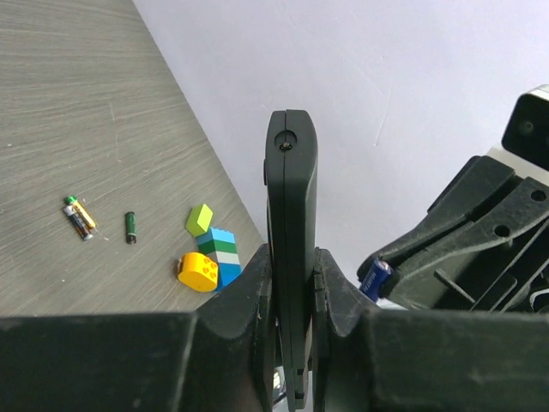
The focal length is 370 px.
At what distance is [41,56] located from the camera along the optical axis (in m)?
0.479

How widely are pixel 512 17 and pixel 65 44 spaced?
0.722 meters

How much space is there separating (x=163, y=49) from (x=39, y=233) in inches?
20.19

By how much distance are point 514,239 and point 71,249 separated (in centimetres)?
41.4

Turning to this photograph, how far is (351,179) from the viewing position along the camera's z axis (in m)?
0.781

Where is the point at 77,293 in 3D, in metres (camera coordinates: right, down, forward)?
(-0.204, 0.091, 0.397)

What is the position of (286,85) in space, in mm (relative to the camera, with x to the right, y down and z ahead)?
(24, -242, 743)

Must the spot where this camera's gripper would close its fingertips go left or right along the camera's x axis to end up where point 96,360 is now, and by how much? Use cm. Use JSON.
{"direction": "left", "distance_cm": 2.2}

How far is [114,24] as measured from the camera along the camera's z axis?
0.648 meters

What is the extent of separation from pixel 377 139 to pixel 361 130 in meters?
0.038

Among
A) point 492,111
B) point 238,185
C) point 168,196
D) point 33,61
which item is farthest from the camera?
point 238,185

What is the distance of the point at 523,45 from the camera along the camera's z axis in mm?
633

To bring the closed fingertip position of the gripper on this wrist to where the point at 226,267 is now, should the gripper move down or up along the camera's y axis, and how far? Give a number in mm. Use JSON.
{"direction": "down", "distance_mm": 80}

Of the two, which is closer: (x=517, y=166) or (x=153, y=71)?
(x=517, y=166)

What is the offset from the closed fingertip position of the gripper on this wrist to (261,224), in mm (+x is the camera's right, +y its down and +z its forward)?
(-35, 23, 697)

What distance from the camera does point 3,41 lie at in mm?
439

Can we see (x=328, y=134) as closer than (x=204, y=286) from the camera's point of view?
No

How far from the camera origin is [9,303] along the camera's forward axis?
1.112 ft

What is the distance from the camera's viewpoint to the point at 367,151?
2.476 feet

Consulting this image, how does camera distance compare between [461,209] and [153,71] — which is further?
[153,71]

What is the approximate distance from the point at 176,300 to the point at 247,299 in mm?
465

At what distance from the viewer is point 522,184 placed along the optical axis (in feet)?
0.662

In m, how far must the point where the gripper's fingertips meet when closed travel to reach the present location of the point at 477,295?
0.127

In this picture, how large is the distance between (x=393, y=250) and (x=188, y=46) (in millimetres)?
710

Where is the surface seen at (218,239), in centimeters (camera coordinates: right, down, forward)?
(-9.0, 5.5, 61.2)

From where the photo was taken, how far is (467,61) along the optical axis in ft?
2.171

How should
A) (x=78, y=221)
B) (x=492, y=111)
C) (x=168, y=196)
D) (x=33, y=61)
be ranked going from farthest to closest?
(x=492, y=111)
(x=168, y=196)
(x=33, y=61)
(x=78, y=221)
